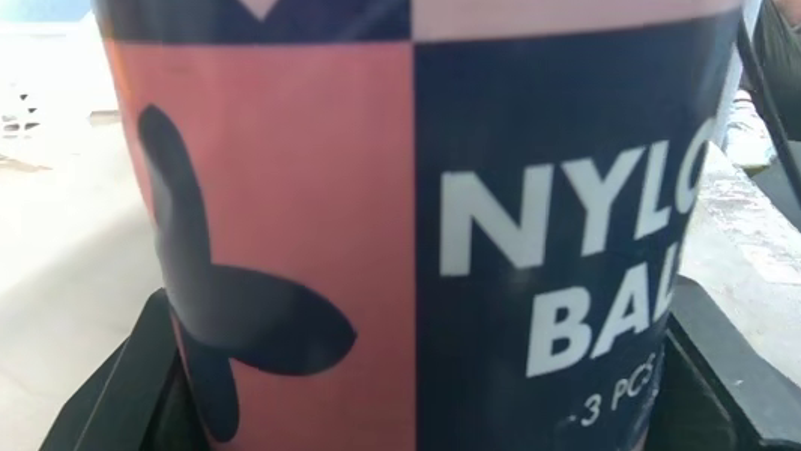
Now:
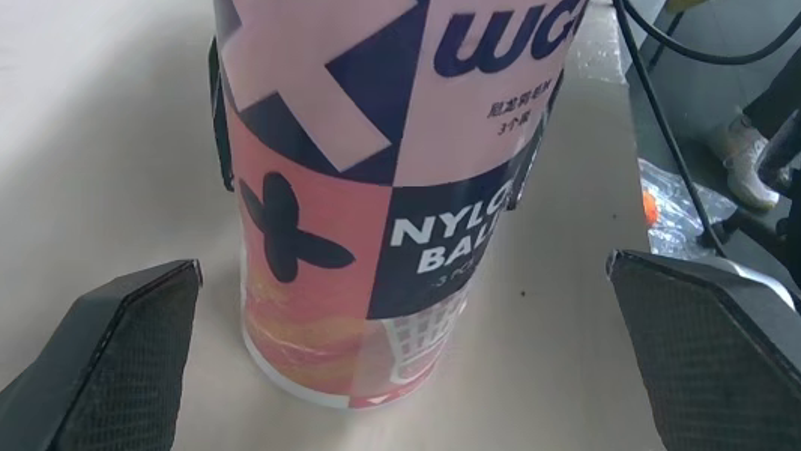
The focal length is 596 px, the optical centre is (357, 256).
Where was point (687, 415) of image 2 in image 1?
on the gripper
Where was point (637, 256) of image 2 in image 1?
on the gripper
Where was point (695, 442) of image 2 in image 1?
on the gripper
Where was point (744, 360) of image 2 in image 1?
on the gripper
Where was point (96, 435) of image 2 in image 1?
on the gripper
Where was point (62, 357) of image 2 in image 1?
on the gripper
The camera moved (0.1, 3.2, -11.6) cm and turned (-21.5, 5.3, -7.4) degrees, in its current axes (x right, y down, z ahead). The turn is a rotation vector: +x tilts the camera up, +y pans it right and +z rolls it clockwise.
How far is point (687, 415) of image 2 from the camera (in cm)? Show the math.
Same point in image 1: it moves with the camera, so can't triangulate
Depth ≈ 7.9 cm
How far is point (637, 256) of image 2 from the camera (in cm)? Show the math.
Same point in image 1: it moves with the camera, so can't triangulate
Depth ≈ 9.3 cm
